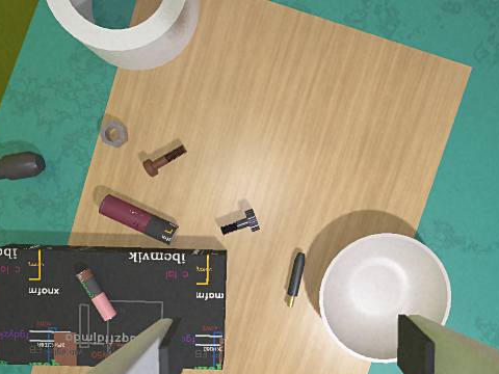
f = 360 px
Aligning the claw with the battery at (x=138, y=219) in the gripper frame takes 10.7 centimeters to the left and 1.2 centimeters up.
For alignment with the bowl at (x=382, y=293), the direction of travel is right.
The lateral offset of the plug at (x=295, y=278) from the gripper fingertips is 2.4 centimeters to the right.
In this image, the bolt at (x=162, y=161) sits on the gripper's left.
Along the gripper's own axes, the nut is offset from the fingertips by 13.7 centimeters to the left, 8.4 centimeters up and 20.0 centimeters forward.
